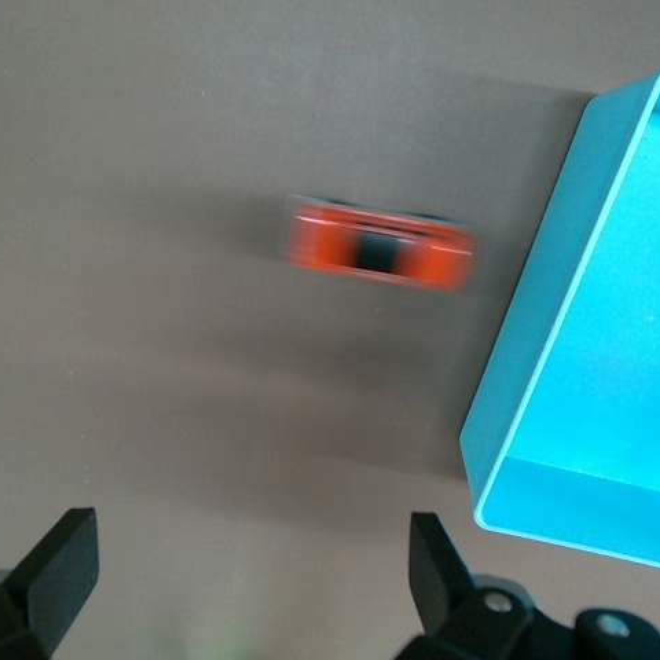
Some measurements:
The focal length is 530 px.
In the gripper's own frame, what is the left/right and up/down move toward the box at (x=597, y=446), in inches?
right: 11.3 in, then down: 3.1 in
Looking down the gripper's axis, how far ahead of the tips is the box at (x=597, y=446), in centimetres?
~30.0 cm
